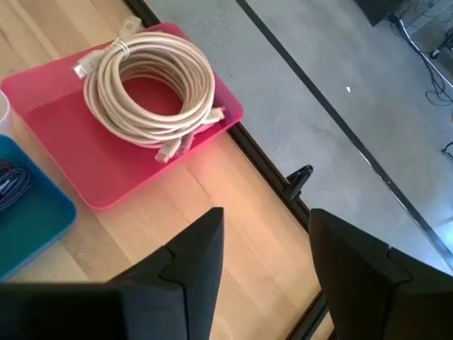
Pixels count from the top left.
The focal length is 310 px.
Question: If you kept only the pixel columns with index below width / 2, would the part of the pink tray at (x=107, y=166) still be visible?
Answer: Yes

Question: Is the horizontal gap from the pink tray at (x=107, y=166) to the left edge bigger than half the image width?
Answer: No

